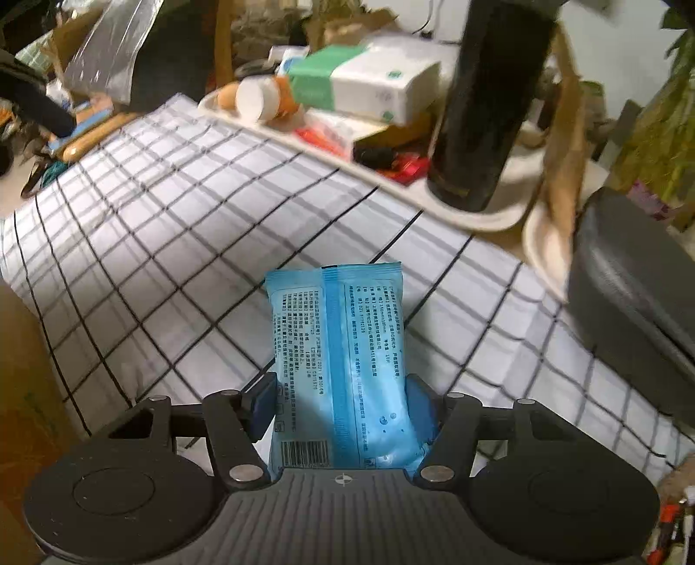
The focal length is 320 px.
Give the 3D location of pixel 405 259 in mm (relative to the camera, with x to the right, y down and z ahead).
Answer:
(46, -32, 236)

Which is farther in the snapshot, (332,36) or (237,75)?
(237,75)

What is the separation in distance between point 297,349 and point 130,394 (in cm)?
13.3

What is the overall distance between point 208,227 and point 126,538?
9.87 inches

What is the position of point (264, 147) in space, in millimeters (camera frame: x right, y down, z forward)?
(-84, -164, 310)

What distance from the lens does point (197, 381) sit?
18.2cm

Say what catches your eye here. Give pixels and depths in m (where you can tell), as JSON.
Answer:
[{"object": "tall black flask", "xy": [486, 100], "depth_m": 0.183}, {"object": "dark grey case", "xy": [634, 296]}, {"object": "checked cloth", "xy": [173, 226], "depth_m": 0.250}, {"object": "blue soft wipes pack", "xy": [339, 343], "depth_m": 0.134}, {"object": "cream tray", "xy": [491, 217], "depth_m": 0.253}, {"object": "green-and-white tissue box", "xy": [369, 82], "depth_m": 0.239}]

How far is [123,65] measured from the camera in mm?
379

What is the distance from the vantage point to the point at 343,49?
0.907 feet

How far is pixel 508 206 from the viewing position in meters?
0.262

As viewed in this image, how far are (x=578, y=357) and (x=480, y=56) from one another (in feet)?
0.738

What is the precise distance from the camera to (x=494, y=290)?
8.74 inches

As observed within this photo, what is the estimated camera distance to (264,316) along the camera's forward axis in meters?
0.207

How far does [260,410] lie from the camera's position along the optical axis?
10.0cm

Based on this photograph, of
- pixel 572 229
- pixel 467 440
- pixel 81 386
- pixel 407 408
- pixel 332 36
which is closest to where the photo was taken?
pixel 467 440

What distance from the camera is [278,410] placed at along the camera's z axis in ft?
0.398

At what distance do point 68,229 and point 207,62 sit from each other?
51.4cm

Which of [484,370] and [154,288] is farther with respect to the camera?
[154,288]
